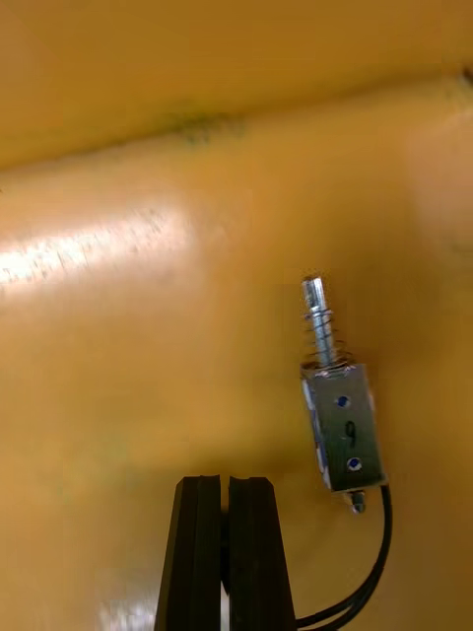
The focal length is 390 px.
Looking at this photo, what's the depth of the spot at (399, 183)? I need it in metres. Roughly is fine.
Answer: 0.10
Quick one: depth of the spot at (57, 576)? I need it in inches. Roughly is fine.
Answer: 5
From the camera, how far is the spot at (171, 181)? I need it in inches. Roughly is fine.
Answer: 4
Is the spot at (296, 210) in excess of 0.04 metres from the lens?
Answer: yes
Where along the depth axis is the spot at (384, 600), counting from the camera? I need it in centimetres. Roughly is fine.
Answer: 11
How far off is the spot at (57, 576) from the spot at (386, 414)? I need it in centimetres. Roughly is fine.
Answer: 11
